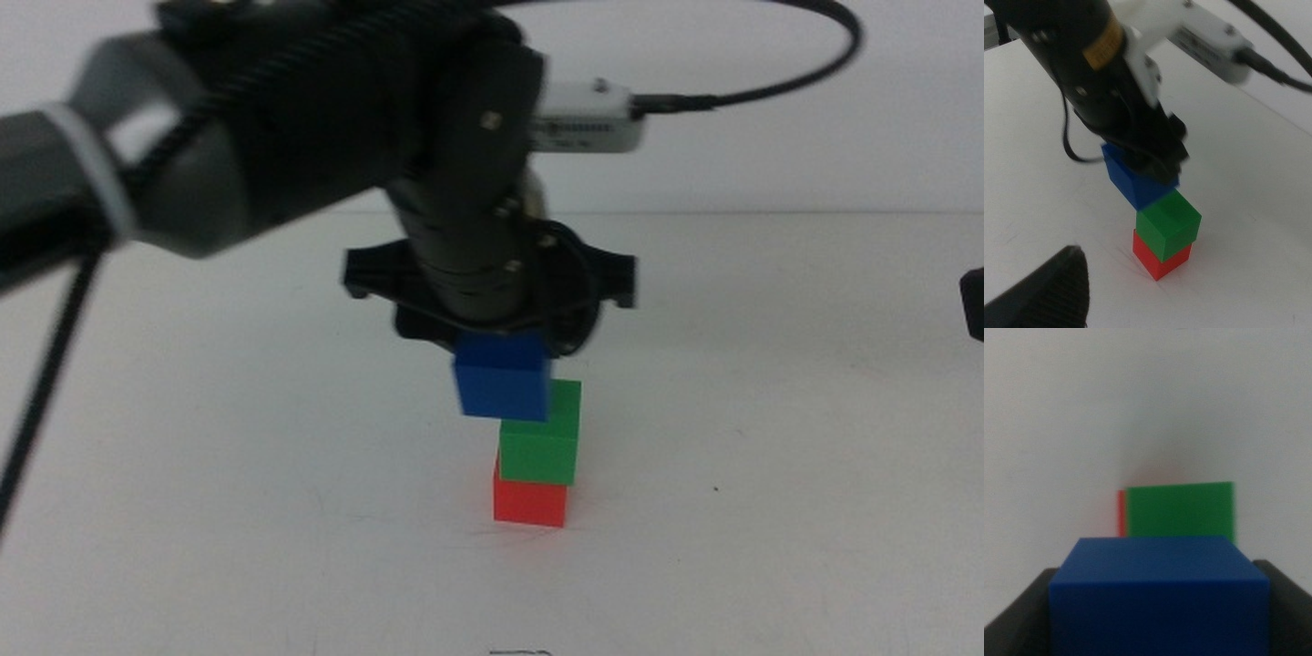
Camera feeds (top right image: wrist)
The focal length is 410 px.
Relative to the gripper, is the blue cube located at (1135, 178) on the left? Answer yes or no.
yes
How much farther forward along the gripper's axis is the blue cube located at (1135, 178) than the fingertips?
about 21.0 cm
